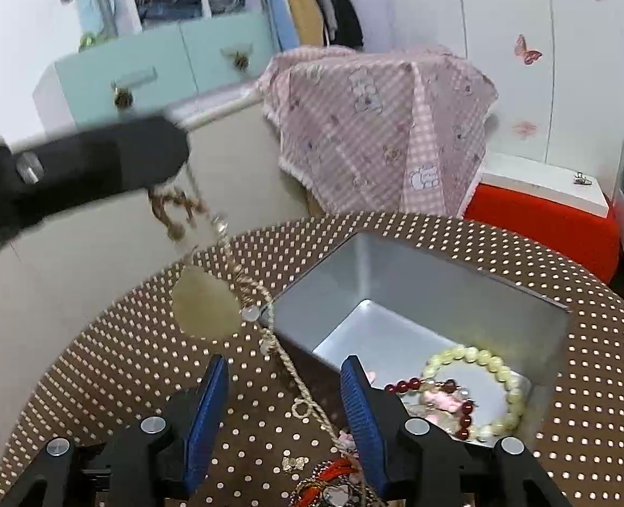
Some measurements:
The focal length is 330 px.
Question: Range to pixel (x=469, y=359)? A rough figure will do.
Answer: Roughly 18 centimeters from the viewpoint.

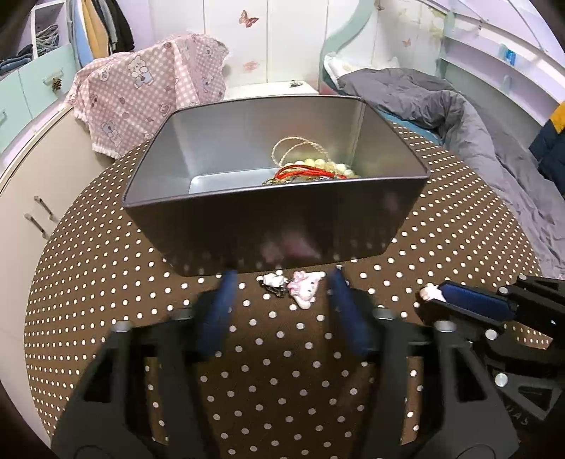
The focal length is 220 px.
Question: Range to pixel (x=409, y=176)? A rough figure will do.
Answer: Roughly 8 centimeters from the viewpoint.

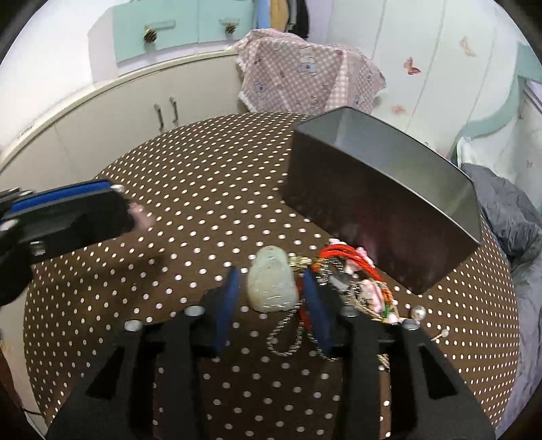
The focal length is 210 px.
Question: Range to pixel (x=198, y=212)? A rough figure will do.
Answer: Roughly 16 centimeters from the viewpoint.

